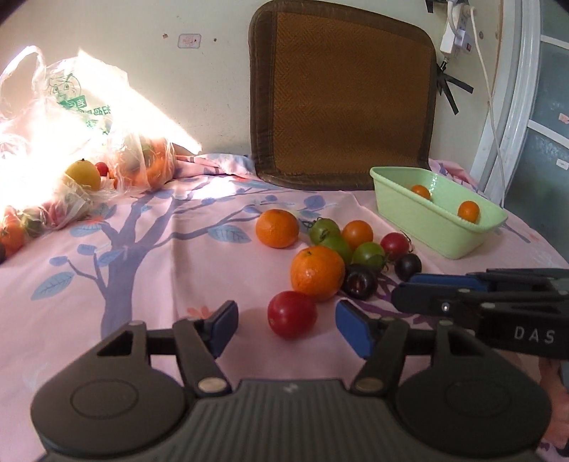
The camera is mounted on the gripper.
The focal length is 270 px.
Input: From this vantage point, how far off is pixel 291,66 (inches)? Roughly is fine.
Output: 13 inches
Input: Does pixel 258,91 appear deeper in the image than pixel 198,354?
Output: yes
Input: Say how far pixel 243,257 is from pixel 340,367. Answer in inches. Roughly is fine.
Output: 5 inches
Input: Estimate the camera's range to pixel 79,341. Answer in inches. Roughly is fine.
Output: 5 inches
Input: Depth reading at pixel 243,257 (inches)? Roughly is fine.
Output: 8 inches
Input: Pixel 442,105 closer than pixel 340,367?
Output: no
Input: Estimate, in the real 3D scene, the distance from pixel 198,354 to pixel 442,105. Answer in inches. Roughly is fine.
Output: 26 inches
